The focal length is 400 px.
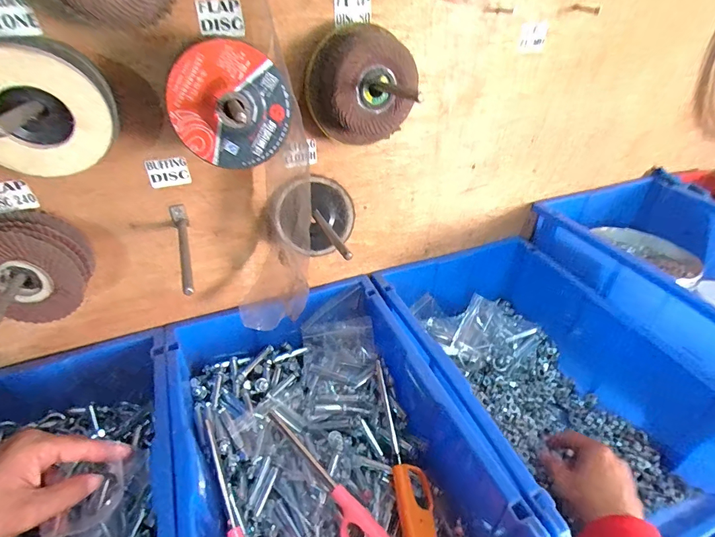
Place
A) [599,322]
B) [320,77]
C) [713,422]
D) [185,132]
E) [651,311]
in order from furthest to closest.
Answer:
[599,322] → [651,311] → [713,422] → [320,77] → [185,132]

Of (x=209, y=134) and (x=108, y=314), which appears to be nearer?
(x=209, y=134)

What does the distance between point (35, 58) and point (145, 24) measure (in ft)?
0.300

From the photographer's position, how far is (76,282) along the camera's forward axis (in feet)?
1.239

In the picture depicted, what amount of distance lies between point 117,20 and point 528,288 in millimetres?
669

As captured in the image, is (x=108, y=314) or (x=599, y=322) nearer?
(x=108, y=314)

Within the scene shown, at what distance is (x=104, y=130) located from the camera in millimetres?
318

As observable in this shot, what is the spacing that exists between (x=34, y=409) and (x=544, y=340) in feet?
2.420

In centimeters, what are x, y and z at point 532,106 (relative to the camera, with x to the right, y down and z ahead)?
(24.8, -22.8, 56.0)

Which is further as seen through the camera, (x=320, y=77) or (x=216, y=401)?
(x=216, y=401)

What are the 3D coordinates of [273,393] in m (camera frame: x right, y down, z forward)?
(-0.116, 0.173, 0.549)

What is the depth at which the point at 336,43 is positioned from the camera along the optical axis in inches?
15.26

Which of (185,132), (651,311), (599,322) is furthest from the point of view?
(599,322)

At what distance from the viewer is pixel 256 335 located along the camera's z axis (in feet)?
1.939

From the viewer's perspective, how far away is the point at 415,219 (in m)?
0.596

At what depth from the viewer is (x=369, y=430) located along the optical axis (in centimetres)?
52.5

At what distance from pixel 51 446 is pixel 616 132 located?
0.848m

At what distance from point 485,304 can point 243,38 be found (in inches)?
20.74

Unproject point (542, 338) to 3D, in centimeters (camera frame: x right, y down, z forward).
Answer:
(31.0, 11.8, 66.4)

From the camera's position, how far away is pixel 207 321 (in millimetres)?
551

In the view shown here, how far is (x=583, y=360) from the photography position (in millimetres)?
625

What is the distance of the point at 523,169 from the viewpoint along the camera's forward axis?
62.3 cm

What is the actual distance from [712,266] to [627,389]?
30.2 centimetres
